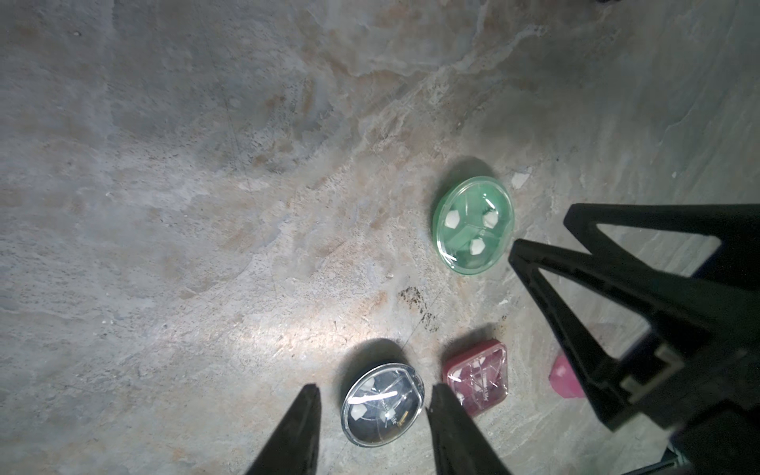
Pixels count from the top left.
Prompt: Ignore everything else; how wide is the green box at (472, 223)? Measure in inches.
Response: 3.1 in

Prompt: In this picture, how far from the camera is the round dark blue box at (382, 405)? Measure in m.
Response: 0.232 m

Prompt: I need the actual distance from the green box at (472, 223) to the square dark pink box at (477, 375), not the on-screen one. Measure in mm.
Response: 138 mm

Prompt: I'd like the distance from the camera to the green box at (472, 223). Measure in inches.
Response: 9.2 in

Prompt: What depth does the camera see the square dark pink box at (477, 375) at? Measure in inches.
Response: 10.1 in

